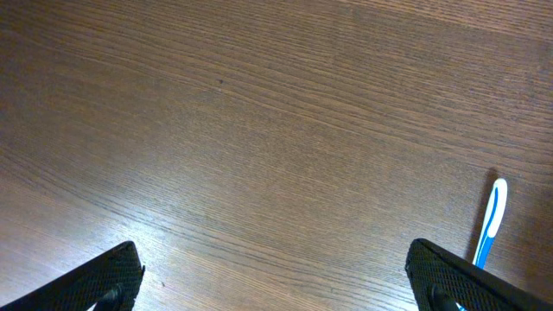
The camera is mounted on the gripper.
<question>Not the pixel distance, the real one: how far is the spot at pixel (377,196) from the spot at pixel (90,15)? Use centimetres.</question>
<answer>Around 34.6 centimetres.</answer>
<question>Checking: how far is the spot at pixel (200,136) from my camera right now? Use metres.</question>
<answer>Close to 0.287 metres.</answer>
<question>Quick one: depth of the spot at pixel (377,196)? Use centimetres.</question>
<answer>It's about 25.8 centimetres away.</answer>
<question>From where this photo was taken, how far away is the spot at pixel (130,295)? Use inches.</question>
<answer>The camera is 3.5 inches from the spot at pixel (130,295).</answer>
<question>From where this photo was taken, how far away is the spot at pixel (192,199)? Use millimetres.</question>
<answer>Close to 300 millimetres.</answer>
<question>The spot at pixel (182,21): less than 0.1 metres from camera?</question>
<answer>no</answer>
